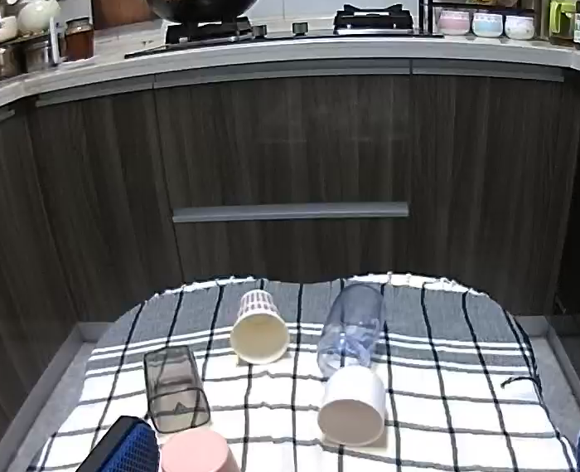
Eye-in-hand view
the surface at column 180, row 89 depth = 1147 millimetres.
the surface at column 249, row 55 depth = 1081 millimetres.
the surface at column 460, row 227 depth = 1213 millimetres.
